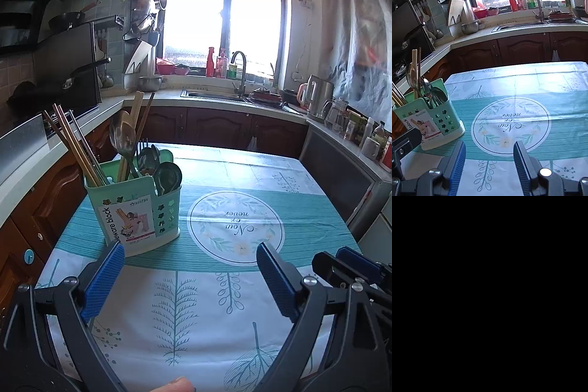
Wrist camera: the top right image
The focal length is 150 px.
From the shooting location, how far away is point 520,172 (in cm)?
8.8

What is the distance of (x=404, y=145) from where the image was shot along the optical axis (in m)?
0.11

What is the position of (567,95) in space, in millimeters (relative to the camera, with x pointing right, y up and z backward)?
(236, 12, -397)

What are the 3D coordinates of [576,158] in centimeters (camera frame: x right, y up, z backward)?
(17.6, -12.0, -23.3)

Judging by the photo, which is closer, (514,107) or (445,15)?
(514,107)

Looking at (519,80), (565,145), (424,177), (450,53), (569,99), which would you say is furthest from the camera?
(450,53)

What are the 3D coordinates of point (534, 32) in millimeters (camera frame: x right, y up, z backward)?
(299, 454, -881)

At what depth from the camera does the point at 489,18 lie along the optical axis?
133.9cm

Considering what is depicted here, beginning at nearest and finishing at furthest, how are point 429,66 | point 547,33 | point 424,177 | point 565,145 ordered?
1. point 424,177
2. point 565,145
3. point 429,66
4. point 547,33

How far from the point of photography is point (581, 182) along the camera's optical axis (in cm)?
6.0

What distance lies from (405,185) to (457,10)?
4.501ft

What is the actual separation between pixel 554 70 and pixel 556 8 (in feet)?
3.60

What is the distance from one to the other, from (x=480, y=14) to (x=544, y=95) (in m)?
1.29

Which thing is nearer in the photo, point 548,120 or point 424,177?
point 424,177

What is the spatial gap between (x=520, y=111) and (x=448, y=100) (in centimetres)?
19.8

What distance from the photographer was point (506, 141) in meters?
0.32

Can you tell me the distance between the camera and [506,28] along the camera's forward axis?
1.02 m

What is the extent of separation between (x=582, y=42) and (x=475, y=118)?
37.36 inches

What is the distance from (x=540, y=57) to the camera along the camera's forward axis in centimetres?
97.0

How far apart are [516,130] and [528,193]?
0.28 meters

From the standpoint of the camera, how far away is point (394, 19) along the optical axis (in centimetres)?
77.8

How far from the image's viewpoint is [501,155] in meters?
0.29
